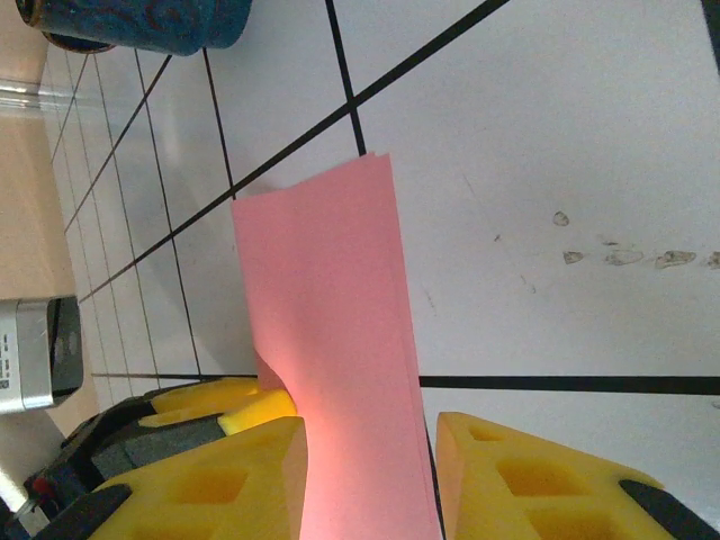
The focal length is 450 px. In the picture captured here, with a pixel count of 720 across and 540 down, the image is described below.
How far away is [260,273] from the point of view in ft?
0.73

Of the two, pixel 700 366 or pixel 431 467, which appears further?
pixel 431 467

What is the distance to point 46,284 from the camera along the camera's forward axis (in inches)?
25.35

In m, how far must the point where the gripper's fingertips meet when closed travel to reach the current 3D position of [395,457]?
0.08

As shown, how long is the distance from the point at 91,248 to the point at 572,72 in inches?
20.93

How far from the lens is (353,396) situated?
181mm

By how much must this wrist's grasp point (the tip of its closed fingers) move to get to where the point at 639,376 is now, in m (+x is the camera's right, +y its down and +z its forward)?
(0.062, -0.011, 0.008)

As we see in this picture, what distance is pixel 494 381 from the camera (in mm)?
130

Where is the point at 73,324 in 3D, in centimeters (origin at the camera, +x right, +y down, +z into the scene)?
(-12.6, 2.2, 19.4)

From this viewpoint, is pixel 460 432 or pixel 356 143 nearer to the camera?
pixel 460 432

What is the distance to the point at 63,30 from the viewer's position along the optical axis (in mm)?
167

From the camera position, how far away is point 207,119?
24.4cm

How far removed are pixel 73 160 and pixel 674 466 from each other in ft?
1.98

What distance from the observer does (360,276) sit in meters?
0.17

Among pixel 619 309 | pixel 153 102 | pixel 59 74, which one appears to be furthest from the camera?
pixel 59 74

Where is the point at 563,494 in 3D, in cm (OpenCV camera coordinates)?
(3.1, 3.3, 6.6)

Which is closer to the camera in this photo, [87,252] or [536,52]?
[536,52]

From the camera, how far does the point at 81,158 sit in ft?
1.58

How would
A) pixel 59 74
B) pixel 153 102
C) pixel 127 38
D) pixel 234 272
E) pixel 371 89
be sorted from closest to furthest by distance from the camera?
pixel 371 89, pixel 127 38, pixel 234 272, pixel 153 102, pixel 59 74

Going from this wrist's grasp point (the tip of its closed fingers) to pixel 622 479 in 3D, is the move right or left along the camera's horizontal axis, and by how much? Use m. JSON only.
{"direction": "right", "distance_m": 0.035}

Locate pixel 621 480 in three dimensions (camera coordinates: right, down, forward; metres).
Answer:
(0.037, 0.029, 0.062)

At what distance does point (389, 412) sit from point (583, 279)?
0.289 ft

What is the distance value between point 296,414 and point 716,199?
0.595 ft

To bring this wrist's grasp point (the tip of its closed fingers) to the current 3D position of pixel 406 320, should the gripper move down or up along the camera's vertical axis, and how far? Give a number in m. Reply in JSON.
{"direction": "up", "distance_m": 0.019}

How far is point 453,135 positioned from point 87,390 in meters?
0.71

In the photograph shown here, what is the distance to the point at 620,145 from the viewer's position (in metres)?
0.10

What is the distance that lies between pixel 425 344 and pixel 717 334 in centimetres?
7.8
